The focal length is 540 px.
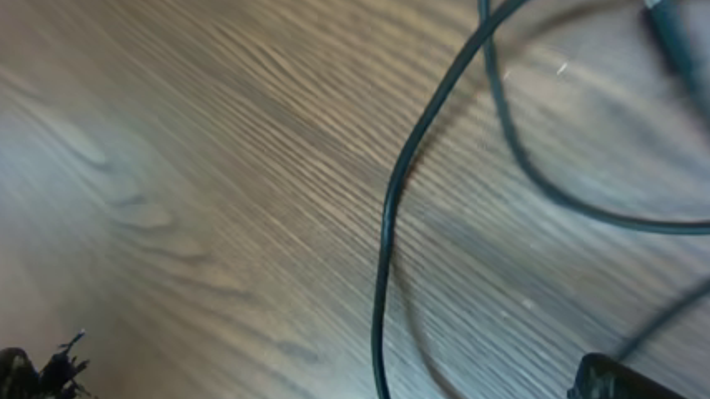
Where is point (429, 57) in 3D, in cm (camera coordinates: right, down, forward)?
(3.2, -6.1, 23.3)

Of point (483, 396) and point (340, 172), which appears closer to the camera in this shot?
point (483, 396)

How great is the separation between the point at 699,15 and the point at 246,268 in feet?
0.728

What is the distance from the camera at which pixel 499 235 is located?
0.222 meters

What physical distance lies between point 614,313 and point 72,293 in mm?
331

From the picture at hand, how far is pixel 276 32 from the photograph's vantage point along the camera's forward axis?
0.890 feet

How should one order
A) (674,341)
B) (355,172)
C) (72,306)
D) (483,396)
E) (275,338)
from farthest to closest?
(72,306)
(275,338)
(355,172)
(483,396)
(674,341)

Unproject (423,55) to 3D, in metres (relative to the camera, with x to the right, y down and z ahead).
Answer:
(0.029, -0.062, 0.235)

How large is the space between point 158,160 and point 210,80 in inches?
2.38

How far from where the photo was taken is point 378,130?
246 mm

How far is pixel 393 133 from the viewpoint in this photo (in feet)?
0.795

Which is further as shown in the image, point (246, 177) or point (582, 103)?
point (246, 177)

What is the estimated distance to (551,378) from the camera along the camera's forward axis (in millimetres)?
214

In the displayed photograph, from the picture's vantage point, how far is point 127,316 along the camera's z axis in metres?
0.333

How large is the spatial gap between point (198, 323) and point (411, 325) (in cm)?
13.0

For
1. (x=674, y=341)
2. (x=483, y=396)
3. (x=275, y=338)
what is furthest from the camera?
(x=275, y=338)

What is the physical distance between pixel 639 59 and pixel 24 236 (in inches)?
16.05

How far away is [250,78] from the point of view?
11.05 inches

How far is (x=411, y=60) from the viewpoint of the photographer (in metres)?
0.237

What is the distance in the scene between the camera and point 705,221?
0.189m

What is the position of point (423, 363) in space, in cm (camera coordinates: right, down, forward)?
(2.9, 7.1, 23.9)

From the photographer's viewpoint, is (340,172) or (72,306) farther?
(72,306)

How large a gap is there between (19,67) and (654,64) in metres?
0.414
